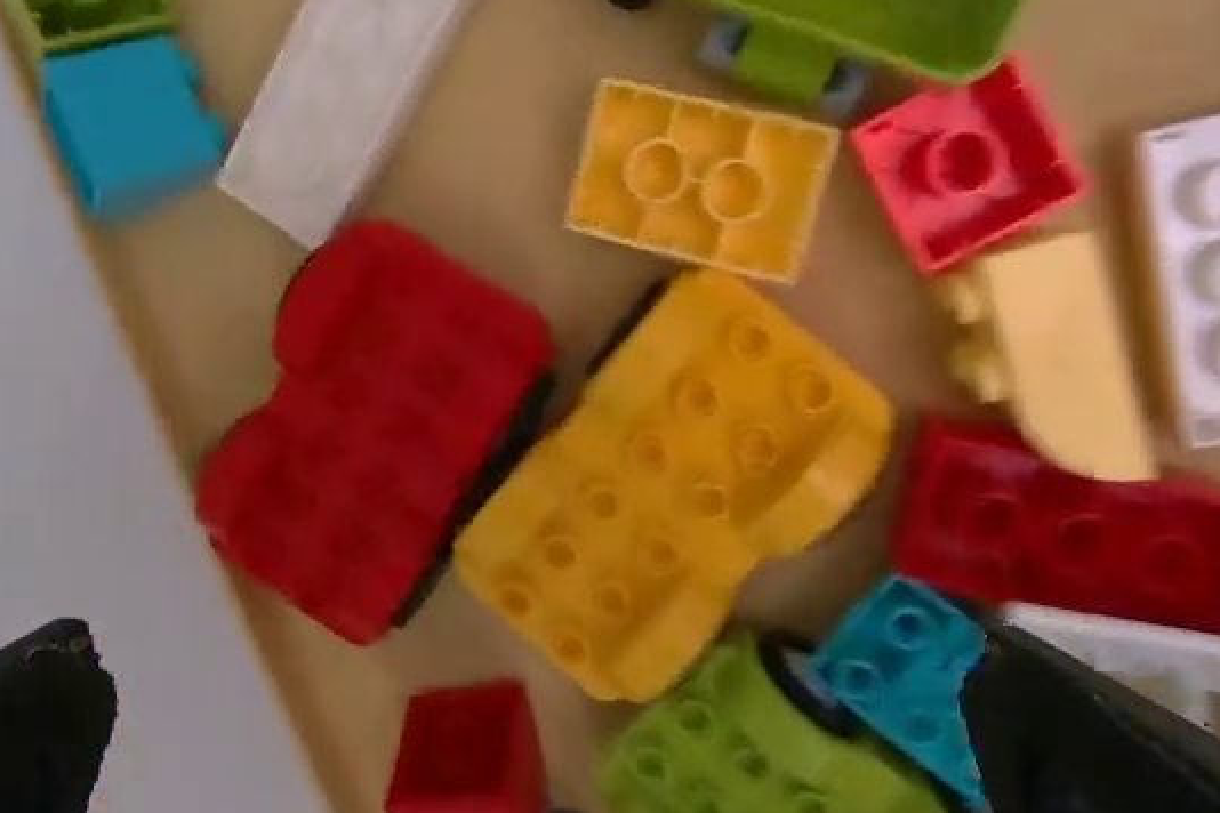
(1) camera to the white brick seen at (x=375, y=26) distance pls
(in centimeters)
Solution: 20.1 centimeters
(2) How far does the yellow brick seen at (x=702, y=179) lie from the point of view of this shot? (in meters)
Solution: 0.182 meters
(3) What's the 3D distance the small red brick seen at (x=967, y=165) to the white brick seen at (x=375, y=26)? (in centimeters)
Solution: 12.9 centimeters
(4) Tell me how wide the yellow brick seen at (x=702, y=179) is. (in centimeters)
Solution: 3.3 centimeters
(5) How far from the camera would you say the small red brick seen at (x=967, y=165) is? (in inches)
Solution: 6.9 inches
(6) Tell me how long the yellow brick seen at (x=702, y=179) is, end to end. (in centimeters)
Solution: 4.9 centimeters
